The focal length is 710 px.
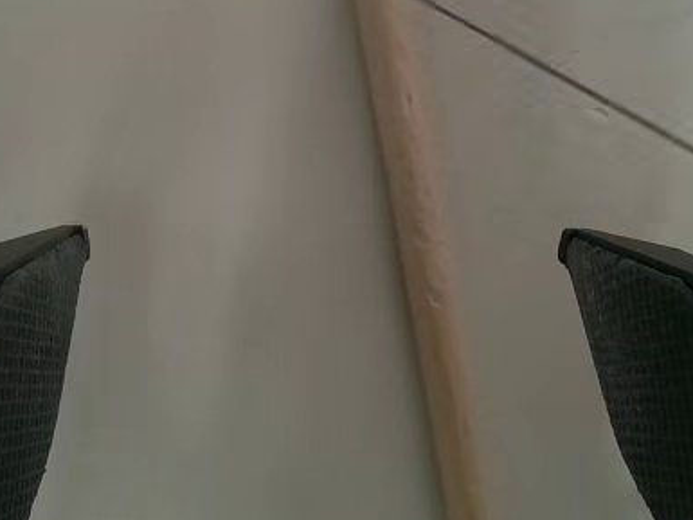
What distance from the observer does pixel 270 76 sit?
132 millimetres

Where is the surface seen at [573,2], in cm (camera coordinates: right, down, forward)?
(4.8, -5.5, 15.4)

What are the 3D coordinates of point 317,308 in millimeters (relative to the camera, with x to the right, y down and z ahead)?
(-6, 9, 131)

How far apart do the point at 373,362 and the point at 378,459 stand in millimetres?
17

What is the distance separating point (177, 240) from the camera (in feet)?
0.405

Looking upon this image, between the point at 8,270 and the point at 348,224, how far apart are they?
0.236 ft

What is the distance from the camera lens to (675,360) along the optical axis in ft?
0.261

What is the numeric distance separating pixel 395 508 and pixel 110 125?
3.34 inches

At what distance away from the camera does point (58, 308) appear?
0.087m

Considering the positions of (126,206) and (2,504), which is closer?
(2,504)

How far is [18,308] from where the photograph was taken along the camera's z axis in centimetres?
7.4

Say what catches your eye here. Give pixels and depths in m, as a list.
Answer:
- stick (405, 195): 0.136 m

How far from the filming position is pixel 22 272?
76 mm

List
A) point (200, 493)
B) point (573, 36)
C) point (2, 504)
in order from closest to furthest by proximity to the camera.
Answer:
point (2, 504)
point (200, 493)
point (573, 36)

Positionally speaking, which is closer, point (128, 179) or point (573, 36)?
point (128, 179)

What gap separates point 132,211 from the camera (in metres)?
0.121

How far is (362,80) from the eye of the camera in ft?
0.452

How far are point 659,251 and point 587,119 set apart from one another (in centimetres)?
7.0
